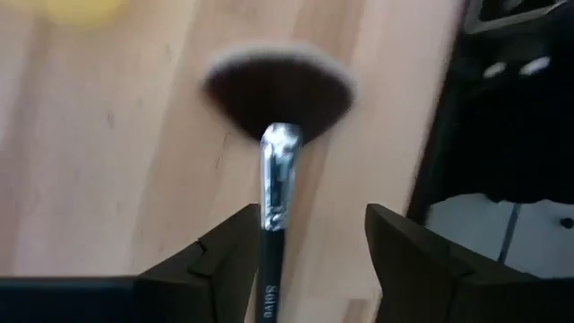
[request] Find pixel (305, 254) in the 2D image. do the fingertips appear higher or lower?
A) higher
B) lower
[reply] A)
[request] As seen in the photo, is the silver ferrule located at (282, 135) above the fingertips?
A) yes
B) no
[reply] A)
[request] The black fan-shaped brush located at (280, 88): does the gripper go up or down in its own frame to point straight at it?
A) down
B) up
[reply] B)
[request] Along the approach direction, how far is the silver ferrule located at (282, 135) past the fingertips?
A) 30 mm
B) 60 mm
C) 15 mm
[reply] A)
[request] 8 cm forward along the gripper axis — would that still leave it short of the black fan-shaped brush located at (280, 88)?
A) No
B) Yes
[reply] A)
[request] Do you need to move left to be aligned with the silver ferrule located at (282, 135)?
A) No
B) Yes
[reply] B)
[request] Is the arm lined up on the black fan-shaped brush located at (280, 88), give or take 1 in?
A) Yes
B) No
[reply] B)
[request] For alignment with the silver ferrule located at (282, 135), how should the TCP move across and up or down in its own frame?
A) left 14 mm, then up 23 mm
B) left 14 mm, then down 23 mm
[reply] A)
